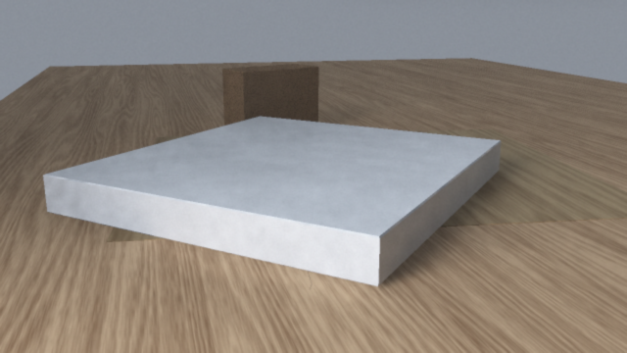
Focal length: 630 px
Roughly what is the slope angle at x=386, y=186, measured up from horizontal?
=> Approx. 0°.
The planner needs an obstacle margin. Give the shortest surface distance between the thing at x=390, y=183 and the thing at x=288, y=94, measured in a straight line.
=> Approx. 1.1cm.
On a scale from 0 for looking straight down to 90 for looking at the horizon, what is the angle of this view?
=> Approx. 75°.
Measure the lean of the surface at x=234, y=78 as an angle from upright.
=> Approx. 0°.
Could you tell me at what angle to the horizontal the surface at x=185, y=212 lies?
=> Approx. 90°.
